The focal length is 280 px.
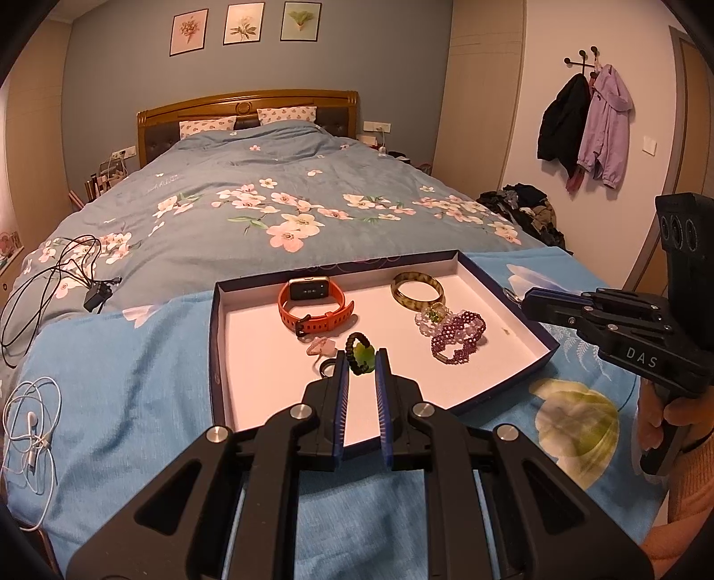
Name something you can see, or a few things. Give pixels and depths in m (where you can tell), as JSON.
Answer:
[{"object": "green pendant", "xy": [364, 354], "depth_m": 0.130}, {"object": "shallow box tray", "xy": [214, 338], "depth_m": 0.199}, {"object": "orange watch", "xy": [311, 302], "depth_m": 0.281}, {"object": "amber bangle", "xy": [417, 291]}, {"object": "charger", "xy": [97, 296]}]

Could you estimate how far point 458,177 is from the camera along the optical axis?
2.201 meters

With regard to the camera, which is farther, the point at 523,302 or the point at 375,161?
the point at 375,161

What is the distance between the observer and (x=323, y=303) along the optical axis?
28.2cm

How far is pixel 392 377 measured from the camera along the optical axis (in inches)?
3.85

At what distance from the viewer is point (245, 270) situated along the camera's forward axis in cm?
42.4

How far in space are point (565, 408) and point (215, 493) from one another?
0.279m

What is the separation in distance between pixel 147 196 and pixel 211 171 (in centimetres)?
26.0

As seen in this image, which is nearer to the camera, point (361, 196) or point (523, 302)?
point (523, 302)

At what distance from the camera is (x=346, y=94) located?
1813mm

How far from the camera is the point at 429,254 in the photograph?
1.091 feet

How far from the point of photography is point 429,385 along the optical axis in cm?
21.3

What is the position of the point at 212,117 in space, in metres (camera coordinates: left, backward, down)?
(1.083, -1.517, -1.252)

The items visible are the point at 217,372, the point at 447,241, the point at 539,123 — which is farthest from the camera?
the point at 539,123

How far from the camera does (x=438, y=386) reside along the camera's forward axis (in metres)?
0.212

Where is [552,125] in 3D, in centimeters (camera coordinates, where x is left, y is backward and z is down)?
(-113.3, -110.2, -95.5)

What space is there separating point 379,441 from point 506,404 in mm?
123

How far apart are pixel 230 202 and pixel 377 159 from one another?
38.56 inches
